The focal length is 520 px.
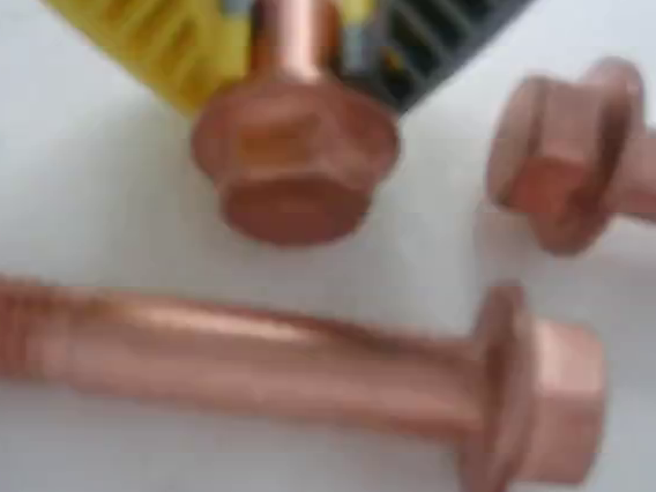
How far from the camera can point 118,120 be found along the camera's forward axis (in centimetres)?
11.3

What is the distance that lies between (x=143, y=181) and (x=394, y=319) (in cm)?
6.5

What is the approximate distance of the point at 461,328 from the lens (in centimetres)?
12.1

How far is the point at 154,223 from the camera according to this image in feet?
0.40

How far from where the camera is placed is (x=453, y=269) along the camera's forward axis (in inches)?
4.58

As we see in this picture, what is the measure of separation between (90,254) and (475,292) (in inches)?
3.60

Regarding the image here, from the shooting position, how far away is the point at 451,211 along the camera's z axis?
4.41 inches

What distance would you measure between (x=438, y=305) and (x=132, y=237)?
7.3 cm

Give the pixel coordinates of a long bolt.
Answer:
(280,358)

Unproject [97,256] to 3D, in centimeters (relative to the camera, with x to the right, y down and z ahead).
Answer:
(-5.6, 0.3, 12.7)

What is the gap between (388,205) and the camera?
0.11 metres

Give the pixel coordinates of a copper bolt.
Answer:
(296, 163)

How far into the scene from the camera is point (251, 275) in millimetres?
123

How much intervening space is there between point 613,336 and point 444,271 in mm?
39

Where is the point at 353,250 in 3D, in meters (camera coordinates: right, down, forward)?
(0.006, 0.001, 0.117)

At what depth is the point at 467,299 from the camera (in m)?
0.12
